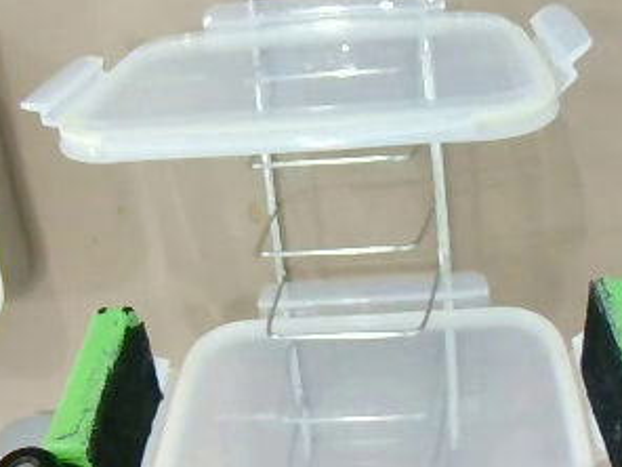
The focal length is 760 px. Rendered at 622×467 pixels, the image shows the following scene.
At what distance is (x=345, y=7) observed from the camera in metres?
0.378

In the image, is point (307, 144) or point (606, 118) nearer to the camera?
point (307, 144)

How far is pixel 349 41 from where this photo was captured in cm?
36.4

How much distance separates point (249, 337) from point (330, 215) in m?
0.079

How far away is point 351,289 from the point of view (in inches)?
16.66

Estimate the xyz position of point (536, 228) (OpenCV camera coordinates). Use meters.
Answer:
(0.121, -0.002, 0.400)

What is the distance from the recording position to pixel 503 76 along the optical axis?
26.2cm

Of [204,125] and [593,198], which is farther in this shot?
[593,198]

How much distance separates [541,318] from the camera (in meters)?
0.373

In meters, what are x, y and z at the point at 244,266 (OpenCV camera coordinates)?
(-0.037, 0.019, 0.431)

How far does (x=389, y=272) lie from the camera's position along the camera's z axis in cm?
41.8

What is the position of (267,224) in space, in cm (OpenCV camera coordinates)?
(-2.4, -0.5, 41.7)

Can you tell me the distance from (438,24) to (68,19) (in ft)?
0.678

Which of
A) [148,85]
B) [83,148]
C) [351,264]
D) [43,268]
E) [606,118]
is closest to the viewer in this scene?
[83,148]

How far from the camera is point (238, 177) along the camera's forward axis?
417mm

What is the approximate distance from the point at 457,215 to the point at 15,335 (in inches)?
11.29

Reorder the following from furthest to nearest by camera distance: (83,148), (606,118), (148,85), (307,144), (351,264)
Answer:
(351,264)
(606,118)
(148,85)
(83,148)
(307,144)

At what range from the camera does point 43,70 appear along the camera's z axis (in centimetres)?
41.7

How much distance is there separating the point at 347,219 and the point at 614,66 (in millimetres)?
165

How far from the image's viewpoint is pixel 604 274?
0.402 meters

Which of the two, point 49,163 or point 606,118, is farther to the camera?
point 49,163

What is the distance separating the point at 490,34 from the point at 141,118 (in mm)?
159

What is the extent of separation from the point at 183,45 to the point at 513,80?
0.190 meters
